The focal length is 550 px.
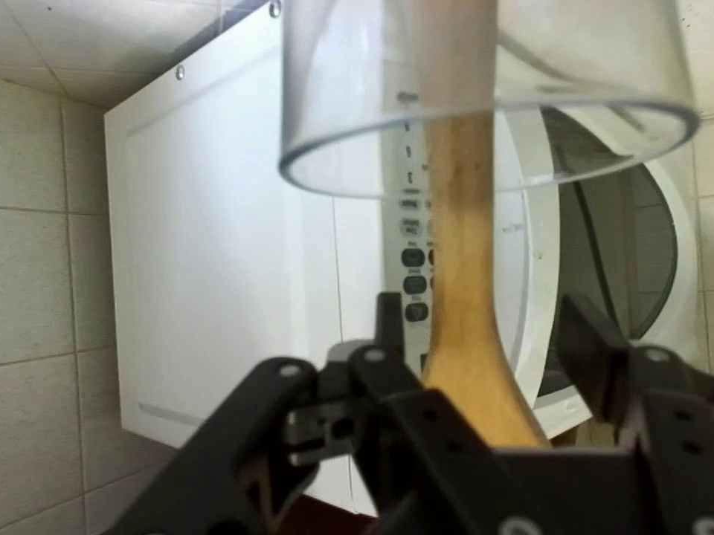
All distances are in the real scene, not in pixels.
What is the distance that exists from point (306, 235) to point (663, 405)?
184 mm

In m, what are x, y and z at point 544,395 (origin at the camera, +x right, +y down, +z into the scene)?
(0.108, 0.074, 0.311)

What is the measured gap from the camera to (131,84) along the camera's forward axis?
408 mm

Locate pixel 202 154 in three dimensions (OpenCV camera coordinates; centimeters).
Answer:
(-9.0, -6.6, 32.3)

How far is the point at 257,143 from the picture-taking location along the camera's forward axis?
11.24 inches

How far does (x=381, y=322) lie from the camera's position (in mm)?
143

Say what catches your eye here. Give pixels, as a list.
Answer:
- spoon (464, 253)
- clear glass (346, 97)

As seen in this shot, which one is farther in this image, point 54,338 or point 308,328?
point 54,338

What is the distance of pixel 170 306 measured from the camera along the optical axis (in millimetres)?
353

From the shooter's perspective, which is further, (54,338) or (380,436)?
(54,338)

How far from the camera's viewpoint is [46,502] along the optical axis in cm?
40.0

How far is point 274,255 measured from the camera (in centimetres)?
27.5

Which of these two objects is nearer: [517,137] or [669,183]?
[517,137]

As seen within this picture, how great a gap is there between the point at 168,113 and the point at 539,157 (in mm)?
229

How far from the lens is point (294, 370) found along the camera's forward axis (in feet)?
0.382

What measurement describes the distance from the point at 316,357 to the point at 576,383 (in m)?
0.131

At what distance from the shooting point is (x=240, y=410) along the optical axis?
4.09 inches

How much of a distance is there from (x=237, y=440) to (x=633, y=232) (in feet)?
1.682
